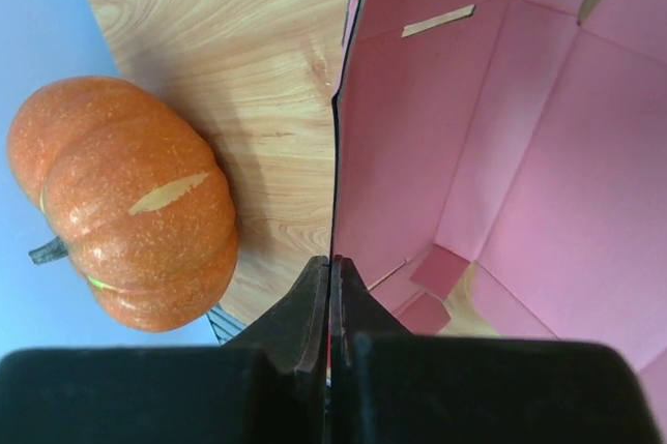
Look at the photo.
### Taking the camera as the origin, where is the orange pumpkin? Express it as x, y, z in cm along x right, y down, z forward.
(-14.2, -3.2, 29.5)

